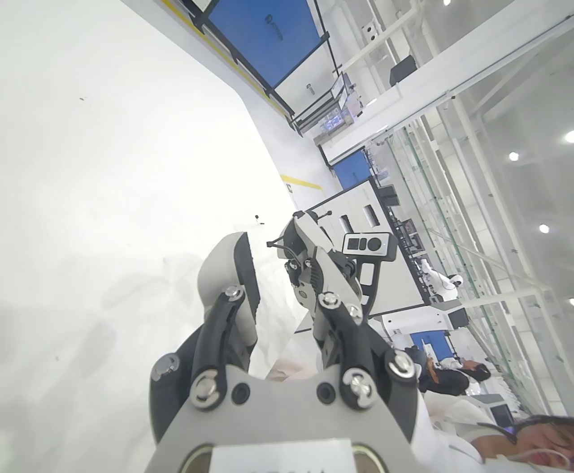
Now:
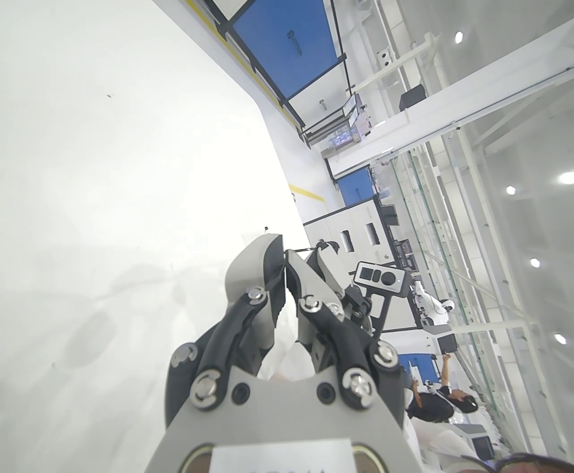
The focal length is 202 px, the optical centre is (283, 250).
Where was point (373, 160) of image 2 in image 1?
[368, 141]
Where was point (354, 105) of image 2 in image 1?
[342, 86]
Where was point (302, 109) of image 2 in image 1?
[290, 96]
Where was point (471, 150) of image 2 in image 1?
[469, 119]
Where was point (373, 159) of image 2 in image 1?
[367, 140]
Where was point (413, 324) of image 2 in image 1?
[420, 301]
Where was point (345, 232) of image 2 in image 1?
[344, 217]
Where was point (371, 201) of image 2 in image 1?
[367, 182]
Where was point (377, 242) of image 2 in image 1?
[377, 224]
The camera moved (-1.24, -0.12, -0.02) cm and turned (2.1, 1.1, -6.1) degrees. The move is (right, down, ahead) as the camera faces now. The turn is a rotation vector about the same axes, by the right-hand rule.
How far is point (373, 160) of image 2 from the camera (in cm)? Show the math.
In image 1: (368, 141)
Lens distortion: small
With the camera's turn undone = (368, 141) rotated by (-2.1, -1.1, 6.1) degrees = (372, 160)
Parallax in x = 372 − 373 = -1 px, too small to triangulate
Estimated depth ≈ 381.2 cm
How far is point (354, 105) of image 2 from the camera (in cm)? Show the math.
In image 1: (342, 86)
Lens distortion: small
With the camera's turn undone = (342, 86) rotated by (-2.1, -1.1, 6.1) degrees = (352, 106)
Parallax in x = 352 − 354 = -2 px, too small to triangulate
Estimated depth ≈ 290.4 cm
